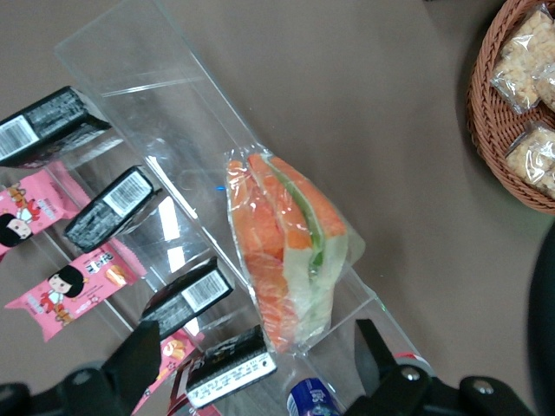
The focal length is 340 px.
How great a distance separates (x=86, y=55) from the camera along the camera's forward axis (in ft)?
0.763

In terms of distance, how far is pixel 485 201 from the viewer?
441 mm

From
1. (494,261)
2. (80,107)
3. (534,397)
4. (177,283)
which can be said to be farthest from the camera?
(534,397)

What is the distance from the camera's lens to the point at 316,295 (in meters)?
0.197

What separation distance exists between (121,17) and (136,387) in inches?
9.32

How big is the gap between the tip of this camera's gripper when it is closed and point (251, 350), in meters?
0.140

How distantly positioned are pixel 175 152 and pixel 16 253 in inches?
10.46

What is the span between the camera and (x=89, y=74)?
0.235 m

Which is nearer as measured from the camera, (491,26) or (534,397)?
(491,26)

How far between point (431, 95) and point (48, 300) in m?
0.482

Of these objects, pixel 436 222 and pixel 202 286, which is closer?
pixel 202 286

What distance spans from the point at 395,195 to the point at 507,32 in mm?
233

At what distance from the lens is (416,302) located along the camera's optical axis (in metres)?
0.443

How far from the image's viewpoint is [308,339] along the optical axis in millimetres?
252

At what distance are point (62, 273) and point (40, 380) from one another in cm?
17.4

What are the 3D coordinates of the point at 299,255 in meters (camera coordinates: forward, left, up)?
(0.156, -0.008, -0.022)

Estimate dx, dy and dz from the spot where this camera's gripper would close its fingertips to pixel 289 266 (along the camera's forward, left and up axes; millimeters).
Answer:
(9, -14, 25)

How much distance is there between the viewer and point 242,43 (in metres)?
0.381

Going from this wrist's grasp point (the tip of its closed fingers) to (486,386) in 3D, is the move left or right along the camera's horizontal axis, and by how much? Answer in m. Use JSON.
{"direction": "right", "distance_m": 0.064}

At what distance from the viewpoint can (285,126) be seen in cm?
39.7

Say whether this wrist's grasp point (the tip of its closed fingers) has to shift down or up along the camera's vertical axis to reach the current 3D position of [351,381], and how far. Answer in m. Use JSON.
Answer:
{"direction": "down", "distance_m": 0.158}

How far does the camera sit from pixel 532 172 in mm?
395

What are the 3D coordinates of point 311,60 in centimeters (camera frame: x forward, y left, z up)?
(39.3, -3.6, 17.5)

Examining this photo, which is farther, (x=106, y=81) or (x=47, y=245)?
(x=47, y=245)

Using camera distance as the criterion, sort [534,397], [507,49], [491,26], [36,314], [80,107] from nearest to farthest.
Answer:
1. [80,107]
2. [36,314]
3. [491,26]
4. [507,49]
5. [534,397]

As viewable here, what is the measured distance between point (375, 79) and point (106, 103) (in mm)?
304

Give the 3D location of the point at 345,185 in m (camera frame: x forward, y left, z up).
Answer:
(0.414, -0.079, 0.028)
